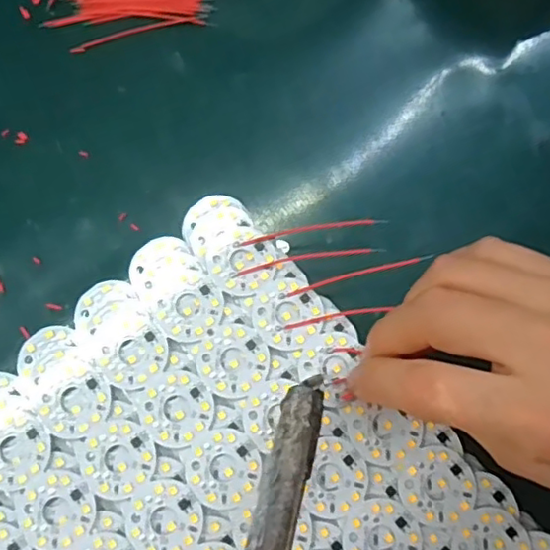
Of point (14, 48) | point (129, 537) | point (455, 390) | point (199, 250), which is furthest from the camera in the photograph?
point (14, 48)

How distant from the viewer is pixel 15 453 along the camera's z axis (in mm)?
252

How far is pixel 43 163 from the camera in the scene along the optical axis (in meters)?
0.289

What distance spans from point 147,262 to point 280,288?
0.201ft

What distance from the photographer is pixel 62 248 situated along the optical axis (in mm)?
282

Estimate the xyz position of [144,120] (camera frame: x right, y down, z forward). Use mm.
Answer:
(-64, -76, 294)

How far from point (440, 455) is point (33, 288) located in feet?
0.634

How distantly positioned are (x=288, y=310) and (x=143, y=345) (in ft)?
0.212

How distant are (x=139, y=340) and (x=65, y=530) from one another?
81mm

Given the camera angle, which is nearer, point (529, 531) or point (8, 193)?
point (529, 531)

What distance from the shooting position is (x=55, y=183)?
28.6 centimetres

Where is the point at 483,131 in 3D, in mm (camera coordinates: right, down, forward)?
(101, -70, 296)

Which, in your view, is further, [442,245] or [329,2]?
[329,2]

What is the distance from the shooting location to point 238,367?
0.858ft

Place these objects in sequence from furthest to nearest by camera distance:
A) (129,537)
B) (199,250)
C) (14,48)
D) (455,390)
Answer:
(14,48) → (199,250) → (129,537) → (455,390)

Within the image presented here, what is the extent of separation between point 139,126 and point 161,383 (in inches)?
4.91

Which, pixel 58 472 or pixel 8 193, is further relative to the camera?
pixel 8 193

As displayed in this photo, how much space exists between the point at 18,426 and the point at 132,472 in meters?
0.053

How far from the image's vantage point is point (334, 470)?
0.255m

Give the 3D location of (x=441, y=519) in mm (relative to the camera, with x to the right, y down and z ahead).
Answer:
(67, 98, 251)

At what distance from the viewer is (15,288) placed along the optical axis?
0.908 feet

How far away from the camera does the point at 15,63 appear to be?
299 mm

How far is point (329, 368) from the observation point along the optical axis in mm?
263
